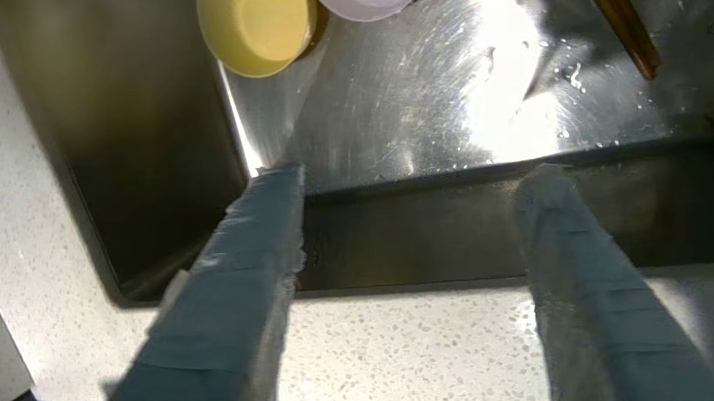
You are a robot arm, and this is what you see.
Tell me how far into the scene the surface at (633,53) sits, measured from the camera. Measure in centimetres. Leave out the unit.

39.2

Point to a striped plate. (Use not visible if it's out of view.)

not visible

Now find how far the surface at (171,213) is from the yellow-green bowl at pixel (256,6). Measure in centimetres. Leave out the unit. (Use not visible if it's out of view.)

21.7

